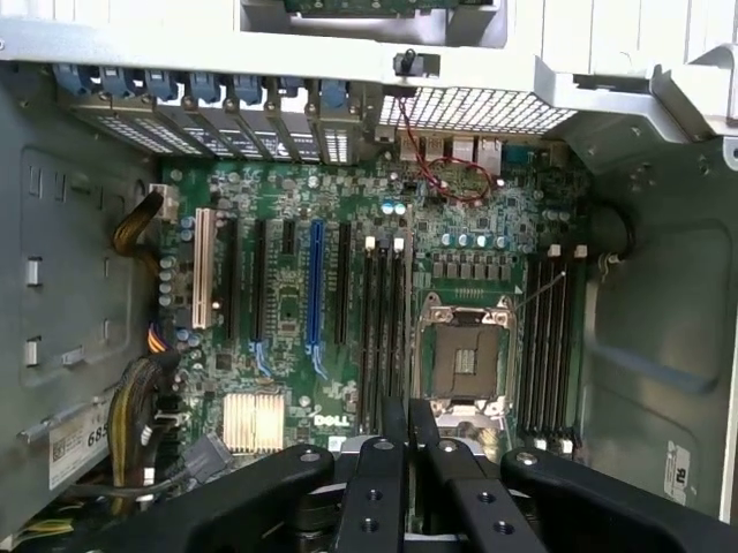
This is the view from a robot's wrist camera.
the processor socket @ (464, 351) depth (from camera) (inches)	13.8
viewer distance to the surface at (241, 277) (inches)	13.4
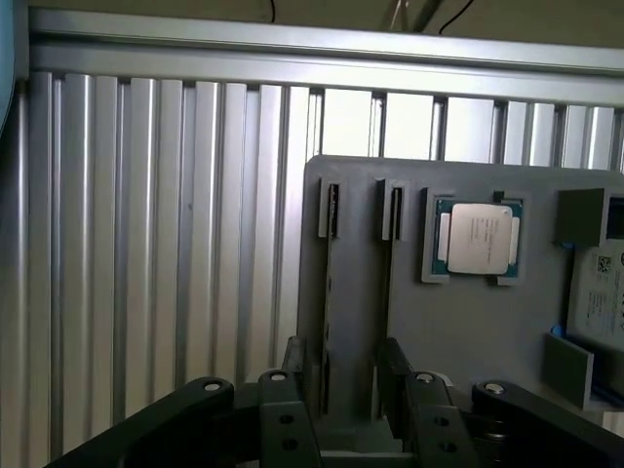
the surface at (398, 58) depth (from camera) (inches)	9.6
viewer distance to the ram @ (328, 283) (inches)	8.8
